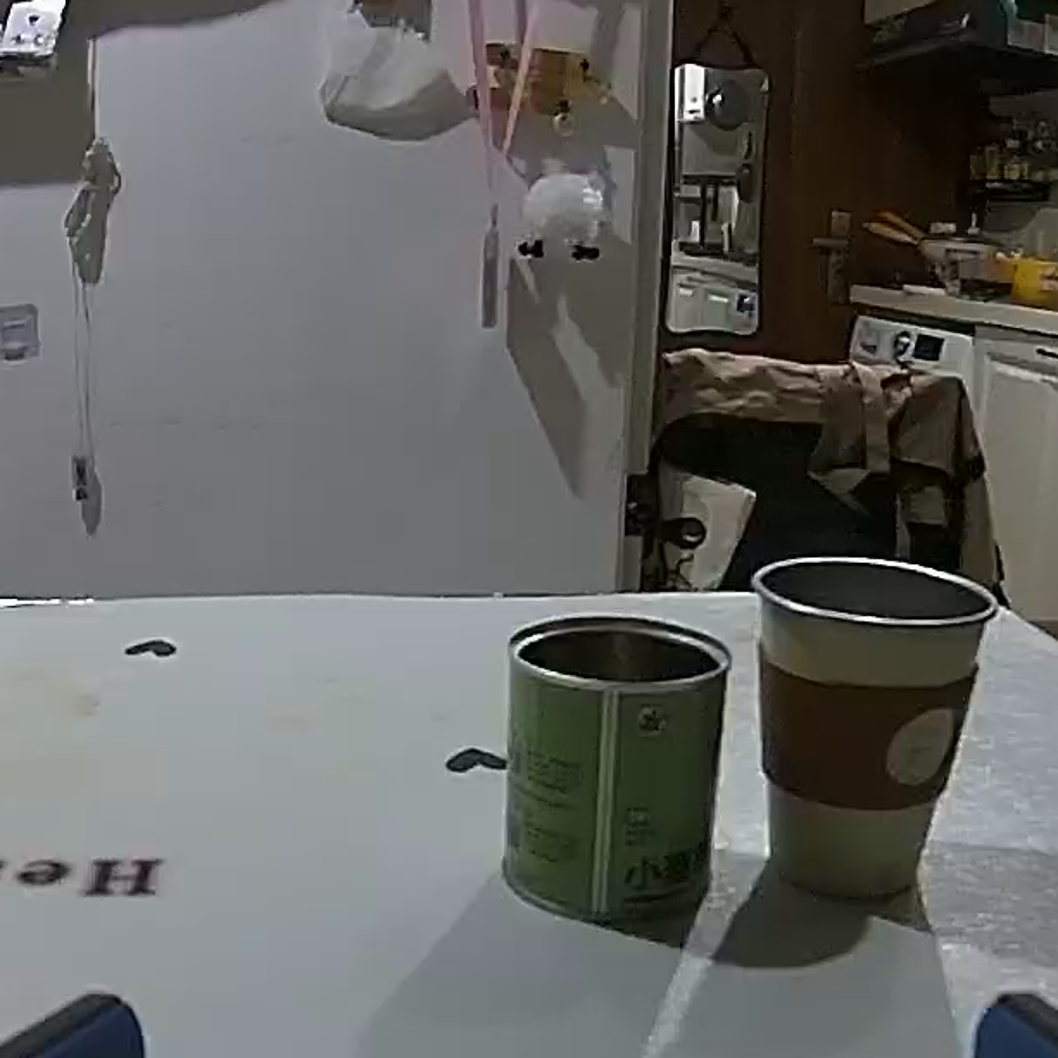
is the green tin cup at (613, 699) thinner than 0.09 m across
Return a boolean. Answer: true
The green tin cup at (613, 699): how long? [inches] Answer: 4.0 in
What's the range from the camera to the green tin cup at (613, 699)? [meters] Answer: 0.389 m
